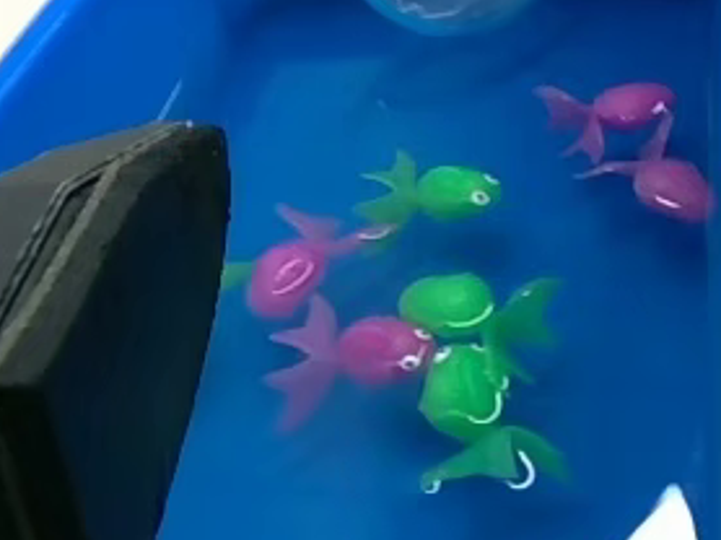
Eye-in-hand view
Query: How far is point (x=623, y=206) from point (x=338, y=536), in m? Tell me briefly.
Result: Around 0.113 metres, point to point.
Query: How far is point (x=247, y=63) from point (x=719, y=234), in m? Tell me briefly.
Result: Around 0.188 metres, point to point.
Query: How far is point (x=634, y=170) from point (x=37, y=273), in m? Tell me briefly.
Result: Around 0.231 metres, point to point.
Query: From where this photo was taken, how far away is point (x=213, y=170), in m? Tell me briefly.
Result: I'd estimate 0.094 metres.
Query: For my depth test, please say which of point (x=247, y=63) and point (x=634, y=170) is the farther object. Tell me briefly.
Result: It's point (x=247, y=63).
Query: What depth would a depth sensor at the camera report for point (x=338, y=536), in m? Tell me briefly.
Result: Point (x=338, y=536) sits about 0.232 metres away.
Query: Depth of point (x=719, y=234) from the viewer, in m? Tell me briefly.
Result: About 0.230 metres.
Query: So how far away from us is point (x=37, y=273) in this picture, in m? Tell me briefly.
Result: Depth: 0.069 metres.
